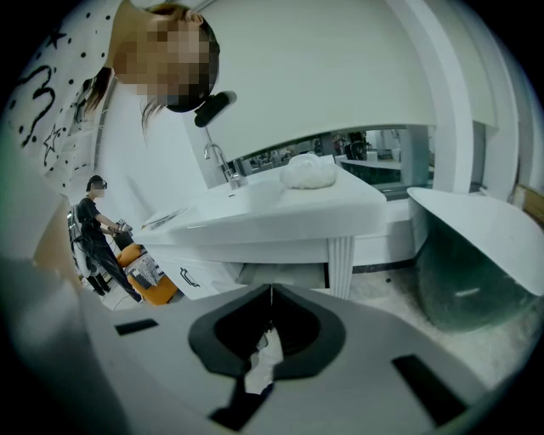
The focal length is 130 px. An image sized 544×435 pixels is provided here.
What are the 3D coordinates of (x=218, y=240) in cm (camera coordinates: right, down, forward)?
(-10.6, 3.9, 23.6)

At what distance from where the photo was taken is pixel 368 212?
13.6cm

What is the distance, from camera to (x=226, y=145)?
0.799m

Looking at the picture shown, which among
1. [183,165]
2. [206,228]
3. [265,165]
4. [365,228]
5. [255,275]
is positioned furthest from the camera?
[265,165]

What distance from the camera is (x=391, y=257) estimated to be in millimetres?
704

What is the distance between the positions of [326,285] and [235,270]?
0.279m

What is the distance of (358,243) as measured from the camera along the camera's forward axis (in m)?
0.729

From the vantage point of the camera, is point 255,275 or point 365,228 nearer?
point 365,228

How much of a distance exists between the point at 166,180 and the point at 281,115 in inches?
40.03

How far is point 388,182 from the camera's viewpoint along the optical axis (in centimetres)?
105.3

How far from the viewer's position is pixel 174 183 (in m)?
0.862

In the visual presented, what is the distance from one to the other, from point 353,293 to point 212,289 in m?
0.873

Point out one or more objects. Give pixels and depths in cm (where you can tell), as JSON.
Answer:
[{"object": "dark green glass bin", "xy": [468, 279]}, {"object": "faucet", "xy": [235, 179], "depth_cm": 64.4}, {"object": "bystander", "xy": [99, 228]}, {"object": "white vanity", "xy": [280, 222], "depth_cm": 17.7}]

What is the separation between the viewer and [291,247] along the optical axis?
248 mm

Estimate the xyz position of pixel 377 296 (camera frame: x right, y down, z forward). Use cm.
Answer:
(70.7, 51.9, 65.4)

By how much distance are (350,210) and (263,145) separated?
77.3cm

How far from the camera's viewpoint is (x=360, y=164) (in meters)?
1.145

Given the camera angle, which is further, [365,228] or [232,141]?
[232,141]
